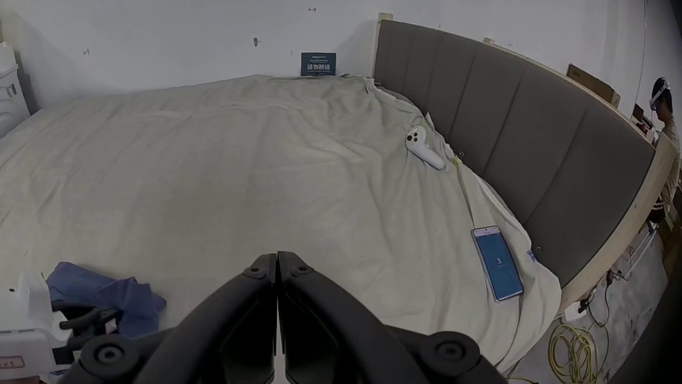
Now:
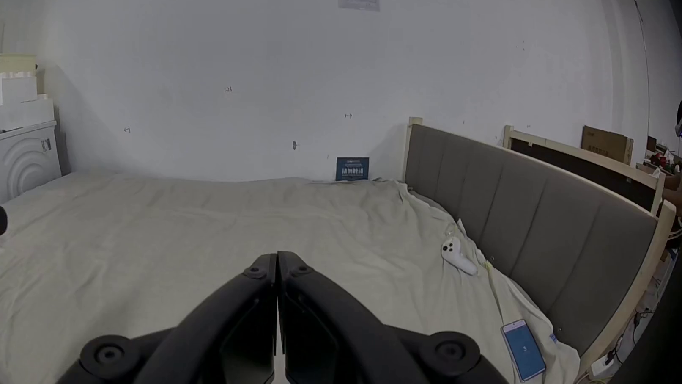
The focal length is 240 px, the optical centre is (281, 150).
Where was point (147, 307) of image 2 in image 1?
[98, 208]
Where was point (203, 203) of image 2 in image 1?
[161, 107]
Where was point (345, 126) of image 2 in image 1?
[309, 20]
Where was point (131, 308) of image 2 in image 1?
[84, 213]
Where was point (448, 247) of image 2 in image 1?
[413, 136]
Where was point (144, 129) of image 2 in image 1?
[103, 47]
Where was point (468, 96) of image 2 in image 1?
[445, 0]
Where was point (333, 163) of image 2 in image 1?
[298, 58]
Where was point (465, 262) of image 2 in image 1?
[431, 155]
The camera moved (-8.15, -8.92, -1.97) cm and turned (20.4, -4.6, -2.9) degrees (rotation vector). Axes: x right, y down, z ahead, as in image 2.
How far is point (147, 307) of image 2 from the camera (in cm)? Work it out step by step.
Match in image 1: (98, 208)
Lens distortion: too large to triangulate
Depth by eye ≈ 39.1 cm
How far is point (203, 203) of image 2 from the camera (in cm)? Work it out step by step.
Match in image 1: (161, 107)
Lens distortion: too large to triangulate
Depth by eye ≈ 91.5 cm
